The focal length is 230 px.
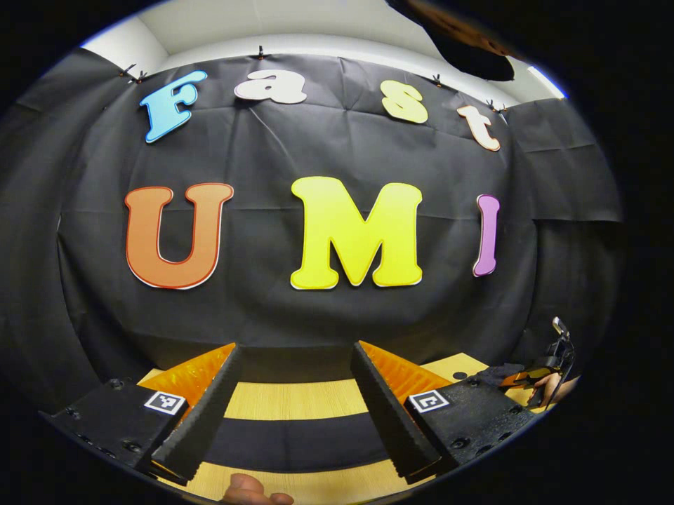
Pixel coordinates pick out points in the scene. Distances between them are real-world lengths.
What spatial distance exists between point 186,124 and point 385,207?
22.66 inches

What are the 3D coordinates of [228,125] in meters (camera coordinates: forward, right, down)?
(0.431, -0.253, -0.368)

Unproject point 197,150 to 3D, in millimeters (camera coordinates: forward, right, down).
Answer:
(410, -319, -286)

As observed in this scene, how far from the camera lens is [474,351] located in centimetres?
68.1

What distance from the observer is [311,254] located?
0.483 metres

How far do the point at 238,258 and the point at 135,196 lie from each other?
1.055 feet

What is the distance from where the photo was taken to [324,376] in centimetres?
53.8

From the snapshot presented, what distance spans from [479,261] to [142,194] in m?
0.942

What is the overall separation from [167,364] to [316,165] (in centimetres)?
70.9

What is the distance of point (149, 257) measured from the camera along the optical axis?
37.3 cm

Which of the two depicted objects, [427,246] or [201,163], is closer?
[201,163]

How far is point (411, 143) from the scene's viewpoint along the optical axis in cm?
56.5

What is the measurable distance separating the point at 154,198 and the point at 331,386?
72.3 centimetres

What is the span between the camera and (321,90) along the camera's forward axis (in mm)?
487

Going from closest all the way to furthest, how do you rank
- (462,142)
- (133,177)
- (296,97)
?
(133,177) < (296,97) < (462,142)

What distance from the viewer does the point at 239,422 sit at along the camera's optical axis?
0.311m

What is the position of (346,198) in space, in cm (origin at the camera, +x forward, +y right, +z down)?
(50.6, 2.5, -14.0)

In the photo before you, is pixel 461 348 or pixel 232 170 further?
pixel 461 348

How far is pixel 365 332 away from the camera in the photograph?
1.717 ft

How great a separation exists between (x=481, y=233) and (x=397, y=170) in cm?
34.0

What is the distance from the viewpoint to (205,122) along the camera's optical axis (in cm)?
41.0

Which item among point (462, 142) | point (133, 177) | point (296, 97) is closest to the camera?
point (133, 177)

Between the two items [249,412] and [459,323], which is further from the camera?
[459,323]
